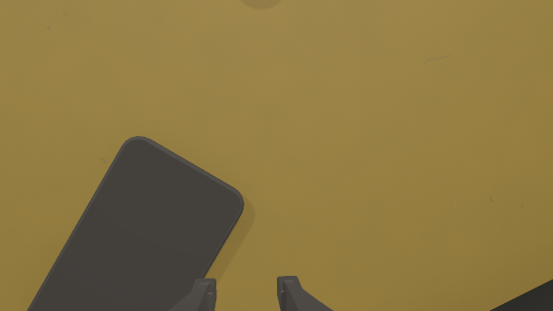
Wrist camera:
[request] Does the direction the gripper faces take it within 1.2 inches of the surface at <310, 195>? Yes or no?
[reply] No.
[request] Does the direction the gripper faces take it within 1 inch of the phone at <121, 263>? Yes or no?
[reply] No.
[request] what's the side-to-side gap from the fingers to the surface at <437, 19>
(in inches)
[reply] Right by 4.4 inches.
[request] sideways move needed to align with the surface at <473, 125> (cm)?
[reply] Right by 13.7 centimeters.
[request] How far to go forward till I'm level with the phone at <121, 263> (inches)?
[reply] Around 1.8 inches.
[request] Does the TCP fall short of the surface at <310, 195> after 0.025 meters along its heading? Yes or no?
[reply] Yes.
